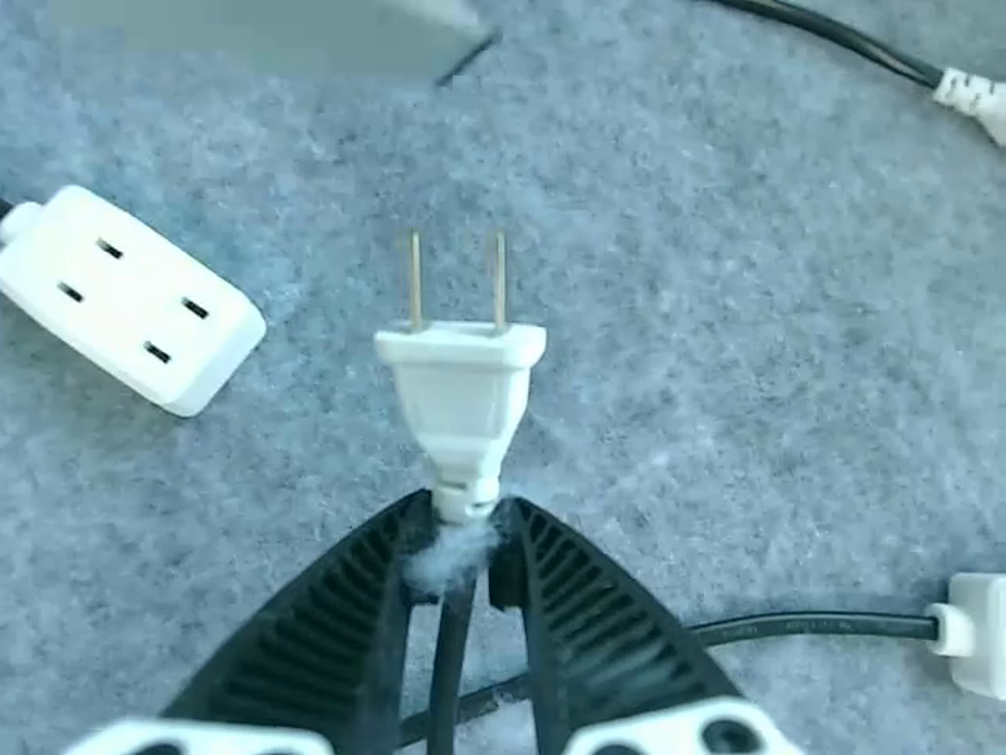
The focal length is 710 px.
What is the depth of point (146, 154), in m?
0.173
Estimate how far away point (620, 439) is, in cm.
17.4
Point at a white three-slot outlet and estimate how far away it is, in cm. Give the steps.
Location: (134, 299)
Edge pixels: (80, 352), (161, 236)
Size in the image = √((161 − 80)² + (352 − 236)²) = 141 px
Real size ≈ 2.9 cm
Distance from the camera = focal length × real size / size in the image = 710 × 2.9 / 141 = 14.6 cm
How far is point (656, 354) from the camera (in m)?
0.179
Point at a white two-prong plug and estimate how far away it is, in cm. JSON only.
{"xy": [459, 378], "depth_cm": 10.4}
